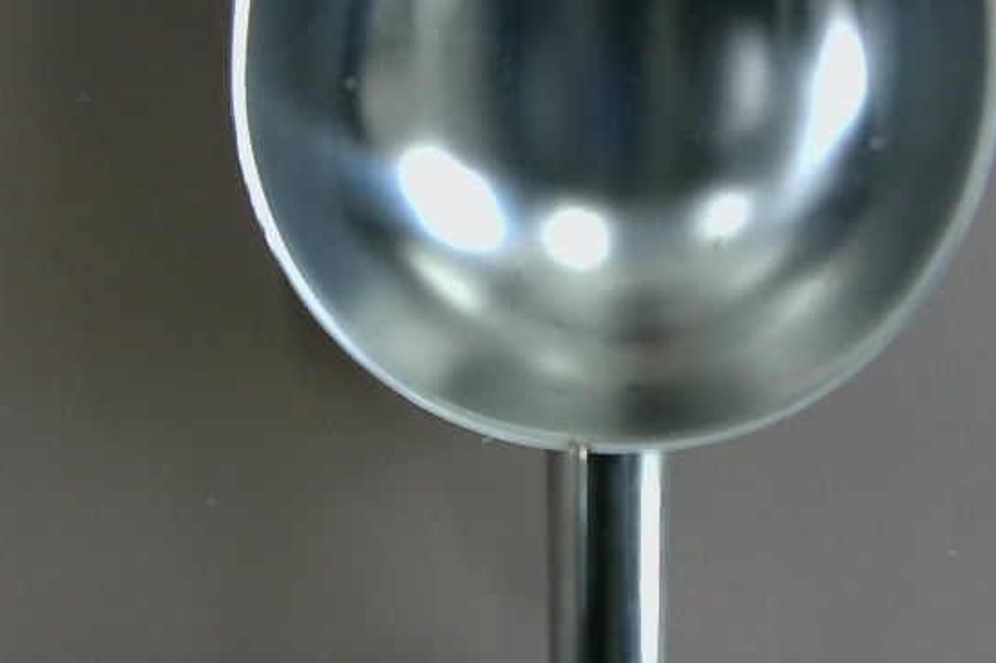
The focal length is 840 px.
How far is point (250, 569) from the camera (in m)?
0.173
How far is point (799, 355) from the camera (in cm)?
12.5
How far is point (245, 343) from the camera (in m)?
0.160
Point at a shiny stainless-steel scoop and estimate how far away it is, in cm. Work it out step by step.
Position in the image: (616, 140)
Edge pixels: (297, 289), (928, 289)
Apparent size = 928 − 297 = 631 px
Physical size ≈ 9.3 cm
Depth = focal length × physical size ÷ apparent size = 840 × 9.3 ÷ 631 = 12.4 cm
